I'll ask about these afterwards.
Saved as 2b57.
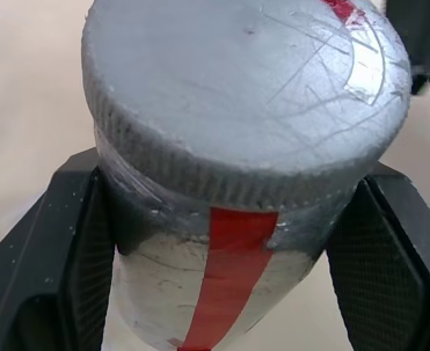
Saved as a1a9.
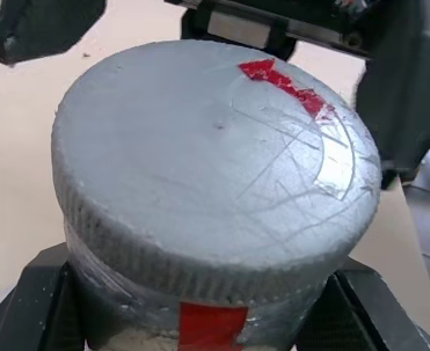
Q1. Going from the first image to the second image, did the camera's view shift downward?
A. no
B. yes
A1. A

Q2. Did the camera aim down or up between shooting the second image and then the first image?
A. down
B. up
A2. A

